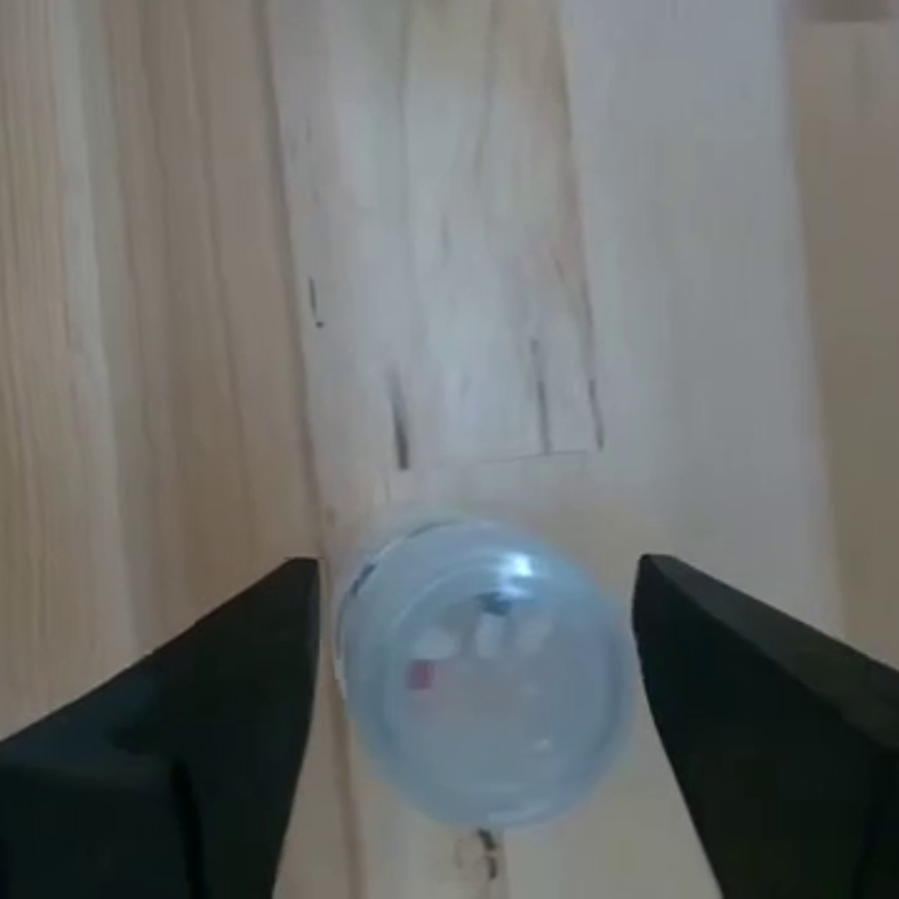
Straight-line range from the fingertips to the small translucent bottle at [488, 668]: 2.3 cm.
